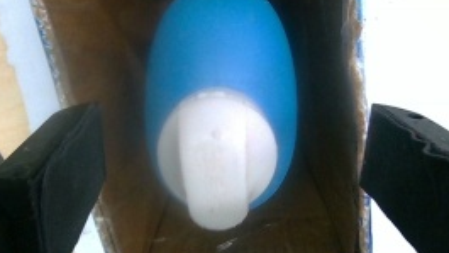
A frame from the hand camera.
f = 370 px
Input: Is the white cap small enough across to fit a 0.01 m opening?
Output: No.
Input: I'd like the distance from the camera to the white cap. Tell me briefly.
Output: 0.09 m, roughly.
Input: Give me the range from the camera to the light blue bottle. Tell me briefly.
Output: I'd estimate 0.11 m.
